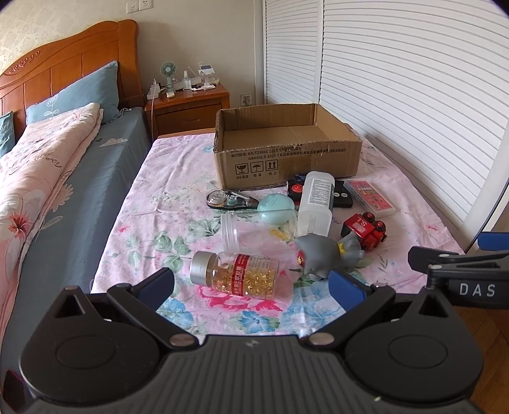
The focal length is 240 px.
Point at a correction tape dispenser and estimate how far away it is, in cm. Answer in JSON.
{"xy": [227, 198], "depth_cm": 37.5}
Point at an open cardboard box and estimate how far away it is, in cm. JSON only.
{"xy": [286, 152], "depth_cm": 36.5}
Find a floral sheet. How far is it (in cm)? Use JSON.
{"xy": [178, 203], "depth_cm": 38.9}
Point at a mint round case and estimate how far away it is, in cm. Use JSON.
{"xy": [275, 206], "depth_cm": 33.8}
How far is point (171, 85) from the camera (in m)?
1.25
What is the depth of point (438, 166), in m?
0.45
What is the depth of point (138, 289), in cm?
10.0
